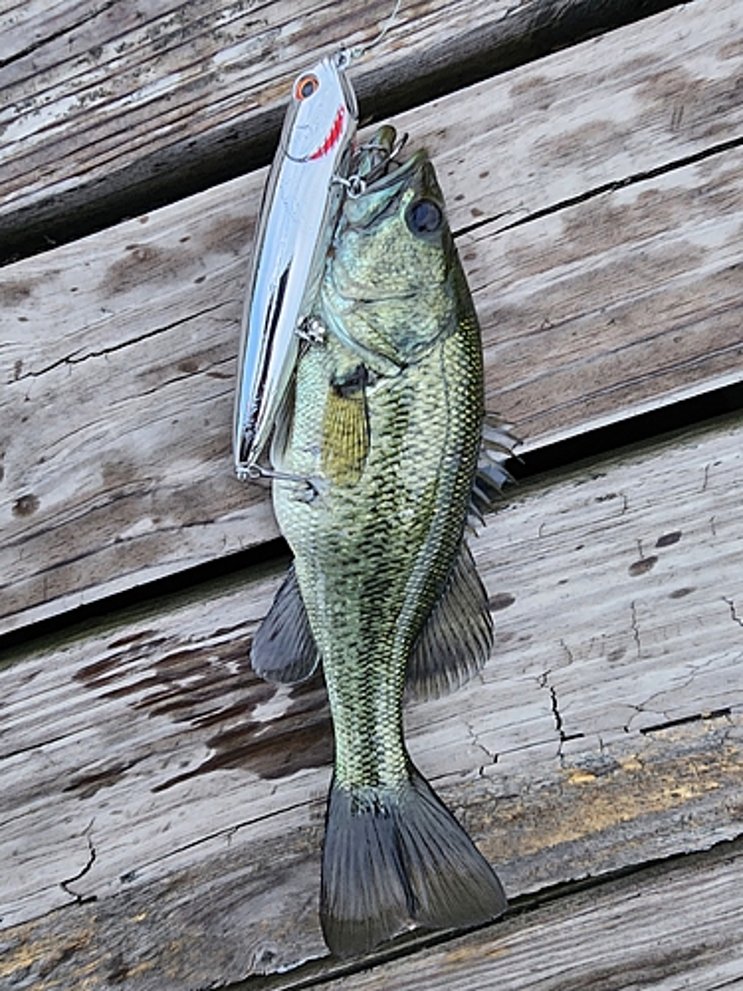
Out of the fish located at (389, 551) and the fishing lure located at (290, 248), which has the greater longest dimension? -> The fish.
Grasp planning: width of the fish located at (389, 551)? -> 5.4 centimetres.
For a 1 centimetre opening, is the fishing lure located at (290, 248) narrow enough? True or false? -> False.
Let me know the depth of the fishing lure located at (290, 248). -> 39.9 centimetres.
